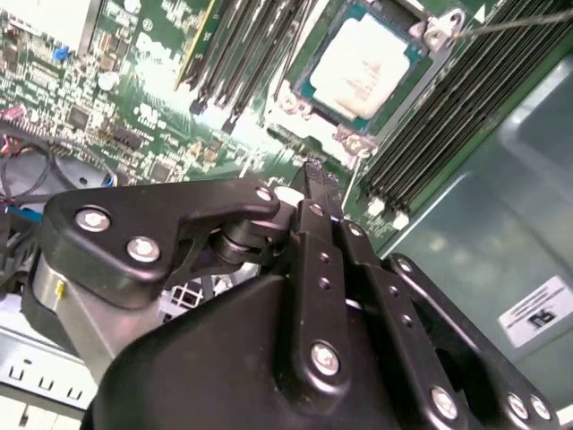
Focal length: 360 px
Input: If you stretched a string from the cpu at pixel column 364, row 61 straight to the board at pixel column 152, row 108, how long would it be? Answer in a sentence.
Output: distance from the cpu at pixel column 364, row 61 to the board at pixel column 152, row 108 is roughly 0.127 metres
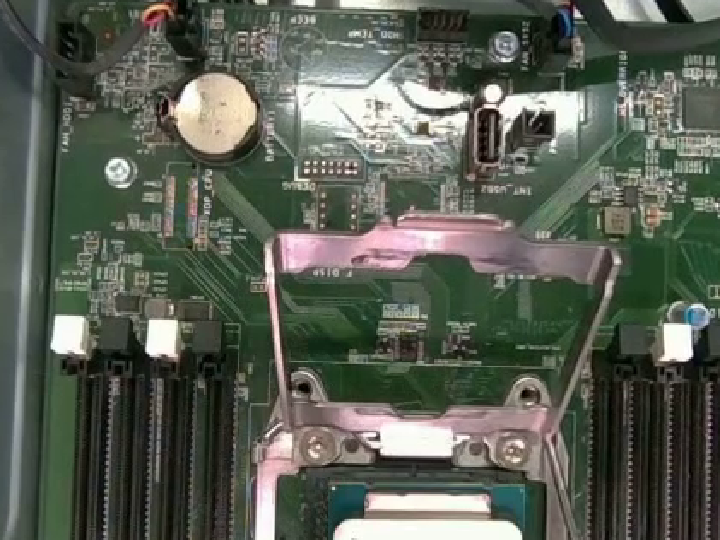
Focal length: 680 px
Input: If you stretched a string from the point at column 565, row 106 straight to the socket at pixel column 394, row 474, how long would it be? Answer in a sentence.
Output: distance from the point at column 565, row 106 to the socket at pixel column 394, row 474 is roughly 0.100 metres
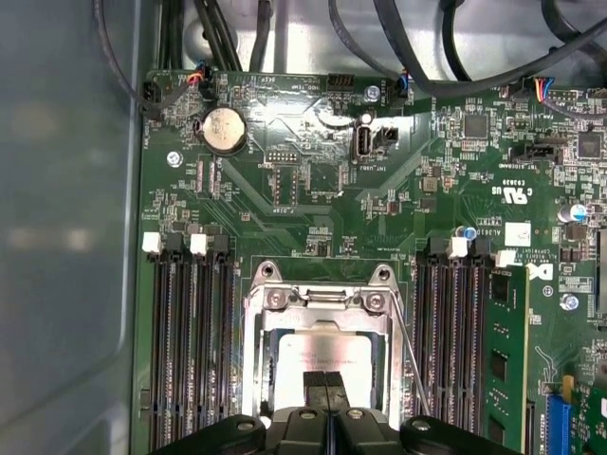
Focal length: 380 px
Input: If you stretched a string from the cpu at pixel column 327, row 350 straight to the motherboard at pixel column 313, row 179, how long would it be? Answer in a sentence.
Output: distance from the cpu at pixel column 327, row 350 to the motherboard at pixel column 313, row 179 is roughly 0.080 metres
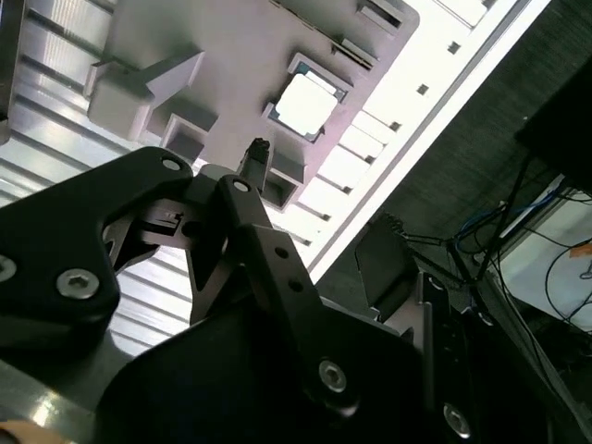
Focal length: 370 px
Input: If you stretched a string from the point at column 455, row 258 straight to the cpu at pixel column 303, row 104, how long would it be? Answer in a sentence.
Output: distance from the point at column 455, row 258 to the cpu at pixel column 303, row 104 is roughly 1.062 metres
